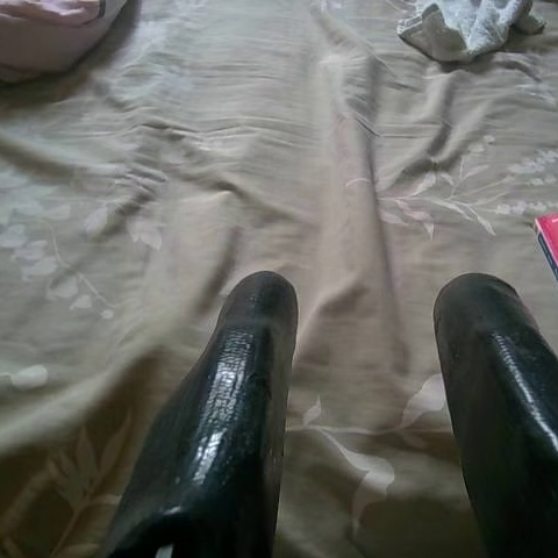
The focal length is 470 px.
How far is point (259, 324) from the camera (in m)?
0.07
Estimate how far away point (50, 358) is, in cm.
32.3
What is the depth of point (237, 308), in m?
0.08
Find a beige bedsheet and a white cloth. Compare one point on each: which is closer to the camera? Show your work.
Beige bedsheet: pixel (234, 138), depth ~ 46.5 cm
White cloth: pixel (451, 29), depth ~ 55.1 cm
Comparison: 46.5 < 55.1
Closer to the camera: beige bedsheet
